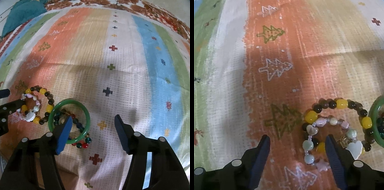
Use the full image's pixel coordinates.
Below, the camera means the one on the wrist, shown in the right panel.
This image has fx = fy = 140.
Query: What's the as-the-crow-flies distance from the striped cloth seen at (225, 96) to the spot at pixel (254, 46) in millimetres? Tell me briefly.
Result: 82 mm
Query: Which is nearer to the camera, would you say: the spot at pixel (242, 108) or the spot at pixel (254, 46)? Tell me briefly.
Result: Should be the spot at pixel (242, 108).
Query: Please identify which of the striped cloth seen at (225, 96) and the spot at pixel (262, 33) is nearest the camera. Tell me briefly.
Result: It looks like the striped cloth seen at (225, 96) is nearer.
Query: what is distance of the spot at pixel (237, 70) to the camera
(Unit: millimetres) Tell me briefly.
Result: It's roughly 173 mm from the lens.
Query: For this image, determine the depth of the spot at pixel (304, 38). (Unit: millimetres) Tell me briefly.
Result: It's about 181 mm away.
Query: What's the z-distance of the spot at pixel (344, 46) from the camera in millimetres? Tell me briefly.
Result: I'd say 170 mm.
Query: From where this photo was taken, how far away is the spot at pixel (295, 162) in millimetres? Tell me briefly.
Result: That's 127 mm.
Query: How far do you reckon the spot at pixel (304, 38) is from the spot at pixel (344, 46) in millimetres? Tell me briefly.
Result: Close to 59 mm.
